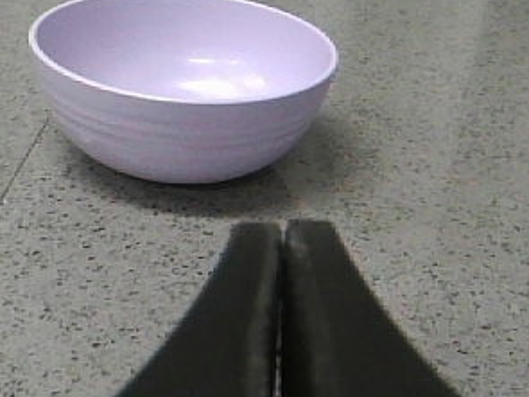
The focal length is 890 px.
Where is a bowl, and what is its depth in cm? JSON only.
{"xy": [221, 56], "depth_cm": 45.1}
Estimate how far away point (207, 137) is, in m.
0.341
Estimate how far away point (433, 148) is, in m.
0.453
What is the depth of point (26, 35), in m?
0.532
